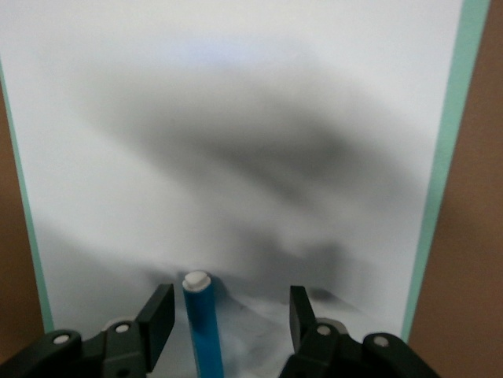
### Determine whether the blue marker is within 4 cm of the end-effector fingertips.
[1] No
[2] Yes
2

